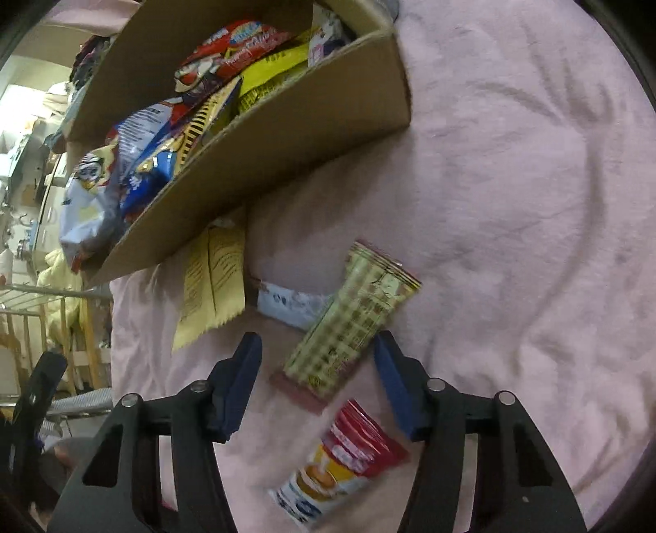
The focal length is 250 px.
Operator: How much farther away does pixel (317, 200) sit than the checkered bar at (353, 320)?
Robot: 1.0 inches
Operator: How much farther away does pixel (288, 215) sit than pixel (523, 222)?
Robot: 2.6 inches
Operator: How much farther away does pixel (371, 140) sit than pixel (383, 465)?
Robot: 1.3 inches
Operator: How much farther away does pixel (505, 292) sit than pixel (147, 406)?
Robot: 0.9 inches
Operator: how far between the checkered bar at (353, 320) and pixel (317, 200)
Robot: 2.8 inches
Operator: Give the 3D distance separating pixel (523, 222) and pixel (288, 215).
Robot: 5.1 inches
Operator: what is distance between pixel (147, 406) and pixel (505, 292)
Robot: 5.9 inches
